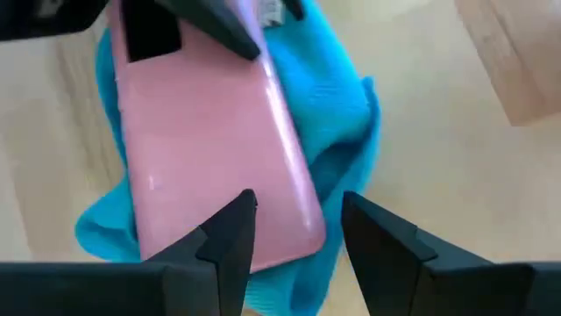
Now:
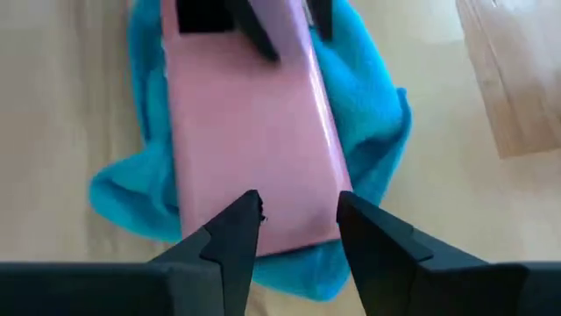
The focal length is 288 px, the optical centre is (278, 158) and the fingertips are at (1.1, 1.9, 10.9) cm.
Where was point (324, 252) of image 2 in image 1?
[300, 269]
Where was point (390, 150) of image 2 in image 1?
[361, 150]
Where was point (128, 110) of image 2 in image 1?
[115, 153]
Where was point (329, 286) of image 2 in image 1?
[306, 307]
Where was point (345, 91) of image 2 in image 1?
[304, 94]
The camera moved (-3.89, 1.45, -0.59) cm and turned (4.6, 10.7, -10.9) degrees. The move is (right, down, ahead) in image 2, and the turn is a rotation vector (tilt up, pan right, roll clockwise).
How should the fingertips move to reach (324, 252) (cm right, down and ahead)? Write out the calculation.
In image 1: (300, 269)
Lens distortion: small
Corrected for the turn = (300, 269) rotated by (-4.6, -10.7, 10.9) degrees = (221, 295)
Disparity in x = 221 - 324 = -103 px
Pixels from centre = 221 - 278 = -57 px
Depth = (focal length × move right - pixels from centre × move ahead) / disparity = (288 × (-3.89) - (-57) × (-0.59)) / (-103) = (-1120.32 - 33.63) / (-103) = -1153.95 / (-103) = 11.2 cm
Right of the camera = (x - centre x) × depth / focal length = (324 - 278) × 11.2 / 288 = 1.8 cm
Down from the camera = (y - centre y) × depth / focal length = (252 - 158) × 11.2 / 288 = 3.7 cm
Offset = (right, down, depth) - fingertips = (1.8, 3.7, 11.2) - (1.1, 1.9, 10.9) = (0.7, 1.8, 0.3) cm
Is that point where the fingertips would close? maybe
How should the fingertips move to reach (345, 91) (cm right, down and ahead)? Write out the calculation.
In image 1: (304, 94)
Lens distortion: small
Corrected for the turn = (304, 94) rotated by (-4.6, -10.7, 10.9) degrees = (260, 119)
Disparity in x = 260 - 345 = -85 px
Pixels from centre = 260 - 278 = -18 px
Depth = (focal length × move right - pixels from centre × move ahead) / disparity = (288 × (-3.89) - (-18) × (-0.59)) / (-85) = (-1120.32 - 10.62) / (-85) = -1130.94 / (-85) = 13.3 cm
Right of the camera = (x - centre x) × depth / focal length = (345 - 278) × 13.3 / 288 = 3.1 cm
Down from the camera = (y - centre y) × depth / focal length = (91 - 158) × 13.3 / 288 = -3.1 cm
Offset = (right, down, depth) - fingertips = (3.1, -3.1, 13.3) - (1.1, 1.9, 10.9) = (2.0, -5.0, 2.4) cm
Is that point where the fingertips would close? no
